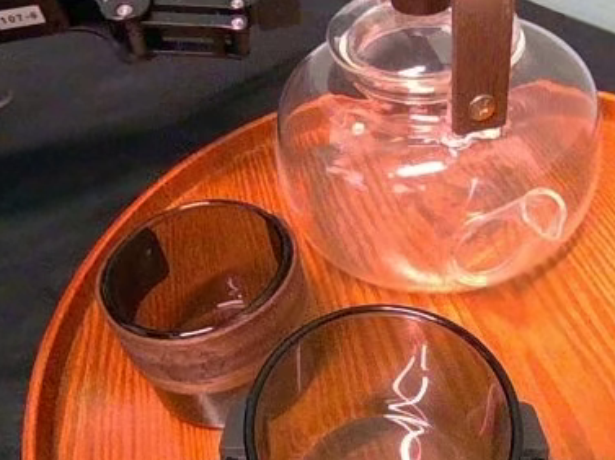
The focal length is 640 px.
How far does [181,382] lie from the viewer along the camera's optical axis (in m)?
0.217

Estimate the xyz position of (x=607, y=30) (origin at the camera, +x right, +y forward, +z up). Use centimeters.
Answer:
(20.3, 41.7, 13.5)

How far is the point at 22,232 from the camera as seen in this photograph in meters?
0.360

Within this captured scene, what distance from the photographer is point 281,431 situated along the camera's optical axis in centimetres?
18.4

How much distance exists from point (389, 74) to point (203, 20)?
75mm

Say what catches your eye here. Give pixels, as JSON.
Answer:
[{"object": "glass", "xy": [382, 451]}]

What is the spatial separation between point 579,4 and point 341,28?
26.0 centimetres

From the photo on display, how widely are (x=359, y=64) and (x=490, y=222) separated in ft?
0.255

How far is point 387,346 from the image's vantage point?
0.189 m

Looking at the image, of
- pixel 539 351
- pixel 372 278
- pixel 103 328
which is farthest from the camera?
pixel 103 328

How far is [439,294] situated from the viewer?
0.892 feet

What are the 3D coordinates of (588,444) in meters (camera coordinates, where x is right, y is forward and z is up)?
(0.096, 0.212, -0.074)

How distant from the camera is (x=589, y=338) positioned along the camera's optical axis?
242mm

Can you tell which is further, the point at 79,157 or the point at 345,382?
the point at 79,157

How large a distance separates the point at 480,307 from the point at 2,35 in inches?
8.75

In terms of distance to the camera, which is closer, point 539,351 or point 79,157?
point 539,351

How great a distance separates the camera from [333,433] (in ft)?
0.662

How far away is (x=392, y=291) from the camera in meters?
0.278
